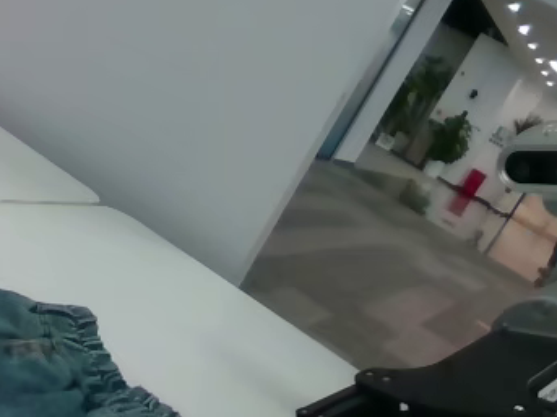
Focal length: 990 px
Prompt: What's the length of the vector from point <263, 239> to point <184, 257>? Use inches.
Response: About 4.3 inches.

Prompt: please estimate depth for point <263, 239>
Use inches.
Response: About 38.1 inches.

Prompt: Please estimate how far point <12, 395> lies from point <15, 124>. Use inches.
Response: About 23.6 inches.

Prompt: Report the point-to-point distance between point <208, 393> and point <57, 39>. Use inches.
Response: About 20.3 inches.

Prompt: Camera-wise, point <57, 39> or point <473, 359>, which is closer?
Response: Point <473, 359>.

